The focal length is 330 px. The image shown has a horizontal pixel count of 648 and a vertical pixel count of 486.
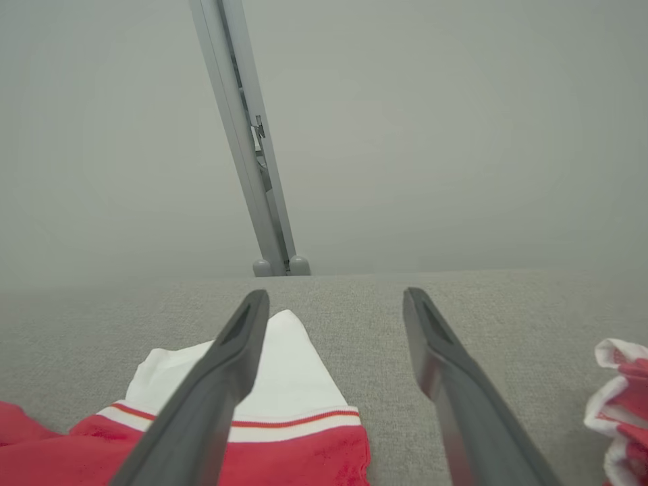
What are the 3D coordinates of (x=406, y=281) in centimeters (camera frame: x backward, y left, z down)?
(-32.3, -8.0, 3.8)

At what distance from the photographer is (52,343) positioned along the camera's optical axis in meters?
0.302

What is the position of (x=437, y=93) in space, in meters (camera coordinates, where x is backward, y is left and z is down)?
(-0.490, -0.162, -0.214)

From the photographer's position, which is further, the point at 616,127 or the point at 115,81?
the point at 115,81

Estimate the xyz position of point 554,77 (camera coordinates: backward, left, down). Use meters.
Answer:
(-0.448, -0.309, -0.222)

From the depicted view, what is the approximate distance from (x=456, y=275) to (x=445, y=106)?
0.292 metres

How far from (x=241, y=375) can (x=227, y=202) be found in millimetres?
591

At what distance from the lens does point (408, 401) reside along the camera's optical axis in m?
0.190

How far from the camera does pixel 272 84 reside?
536mm

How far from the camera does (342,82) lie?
1.682 feet

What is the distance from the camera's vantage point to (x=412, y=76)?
1.601 feet

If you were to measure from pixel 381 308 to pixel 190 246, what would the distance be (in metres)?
0.533

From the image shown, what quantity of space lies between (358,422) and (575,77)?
20.58 inches

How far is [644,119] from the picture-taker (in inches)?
17.41

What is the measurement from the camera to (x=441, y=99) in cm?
49.2

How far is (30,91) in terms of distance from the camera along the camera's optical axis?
61.0 cm

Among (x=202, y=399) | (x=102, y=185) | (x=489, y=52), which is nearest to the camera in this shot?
(x=202, y=399)

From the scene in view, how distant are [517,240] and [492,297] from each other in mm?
338

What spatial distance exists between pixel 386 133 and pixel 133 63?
1.375ft

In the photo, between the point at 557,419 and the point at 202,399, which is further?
the point at 557,419

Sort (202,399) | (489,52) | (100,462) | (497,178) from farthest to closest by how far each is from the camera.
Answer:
(497,178) → (489,52) → (100,462) → (202,399)

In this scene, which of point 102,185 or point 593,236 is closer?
point 593,236

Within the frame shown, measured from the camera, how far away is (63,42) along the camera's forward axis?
559 millimetres
